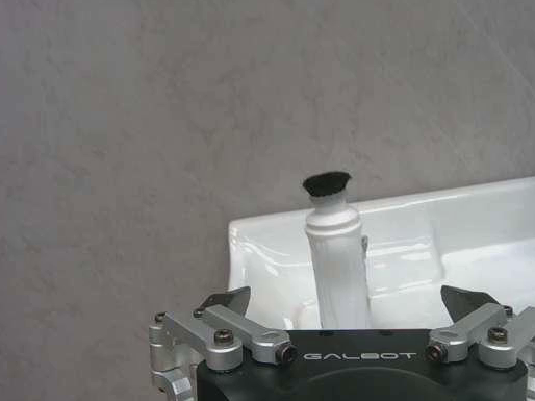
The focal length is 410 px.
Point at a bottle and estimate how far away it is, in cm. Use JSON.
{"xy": [339, 258], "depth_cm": 27.1}
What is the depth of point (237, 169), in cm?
42.6
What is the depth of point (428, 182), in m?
0.464
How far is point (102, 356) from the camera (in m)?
0.470
